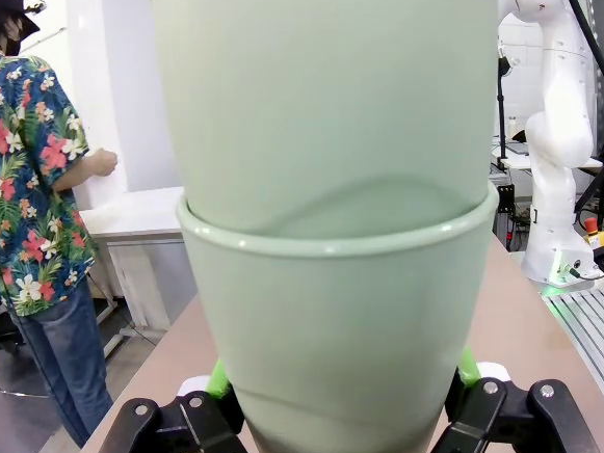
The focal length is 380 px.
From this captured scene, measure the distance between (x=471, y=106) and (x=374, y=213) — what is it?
0.03 m

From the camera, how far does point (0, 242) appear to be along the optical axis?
734 millimetres

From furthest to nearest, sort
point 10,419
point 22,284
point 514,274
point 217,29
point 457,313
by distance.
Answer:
point 10,419 > point 22,284 > point 514,274 > point 457,313 > point 217,29

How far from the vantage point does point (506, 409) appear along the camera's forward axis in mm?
82

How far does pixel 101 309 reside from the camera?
248.8 centimetres

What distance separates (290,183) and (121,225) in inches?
53.10

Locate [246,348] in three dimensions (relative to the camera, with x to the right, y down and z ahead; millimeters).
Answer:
(-13, 28, 83)

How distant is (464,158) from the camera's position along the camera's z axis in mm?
65

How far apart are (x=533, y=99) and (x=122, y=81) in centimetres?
336.3

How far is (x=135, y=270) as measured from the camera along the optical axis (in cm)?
205.1

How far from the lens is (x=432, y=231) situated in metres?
0.07

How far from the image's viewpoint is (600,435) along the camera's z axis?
0.826ft

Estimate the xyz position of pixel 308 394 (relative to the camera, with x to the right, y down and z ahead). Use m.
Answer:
(0.001, 0.040, 0.083)

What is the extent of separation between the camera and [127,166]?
1.87 meters

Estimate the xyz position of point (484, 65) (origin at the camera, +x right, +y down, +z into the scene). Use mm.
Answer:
(35, -31, 62)

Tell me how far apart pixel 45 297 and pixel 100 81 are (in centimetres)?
134.1

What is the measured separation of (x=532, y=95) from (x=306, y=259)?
3.77m

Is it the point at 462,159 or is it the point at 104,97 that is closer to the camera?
the point at 462,159

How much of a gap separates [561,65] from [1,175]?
1.30 meters

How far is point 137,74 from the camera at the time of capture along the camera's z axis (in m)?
1.91

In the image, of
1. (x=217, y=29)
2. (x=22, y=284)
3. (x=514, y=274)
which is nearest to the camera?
(x=217, y=29)

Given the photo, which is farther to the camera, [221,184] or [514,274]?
[514,274]

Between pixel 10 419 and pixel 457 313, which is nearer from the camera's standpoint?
pixel 457 313
